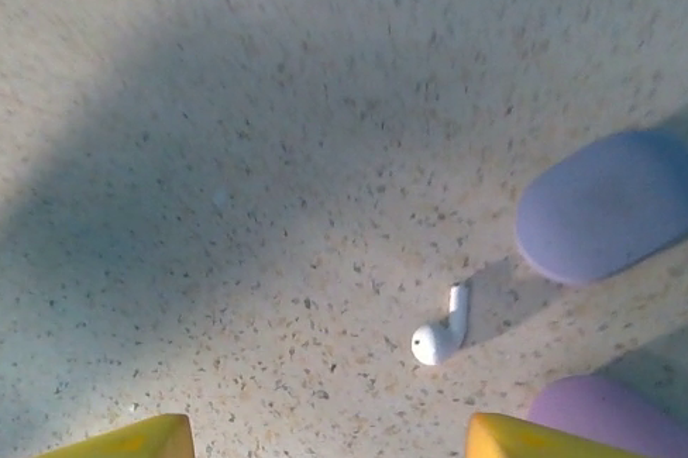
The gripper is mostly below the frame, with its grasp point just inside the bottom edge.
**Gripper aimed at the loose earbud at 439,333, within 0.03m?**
Nope.

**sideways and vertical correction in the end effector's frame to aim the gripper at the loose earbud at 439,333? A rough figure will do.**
The sideways and vertical offset from the gripper's axis to the loose earbud at 439,333 is 4cm right and 5cm down.

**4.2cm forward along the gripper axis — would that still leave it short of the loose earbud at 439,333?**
Yep.

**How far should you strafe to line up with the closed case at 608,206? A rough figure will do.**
9cm right to line up with the closed case at 608,206.

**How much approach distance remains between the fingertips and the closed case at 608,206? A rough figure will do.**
I'd say 9cm.

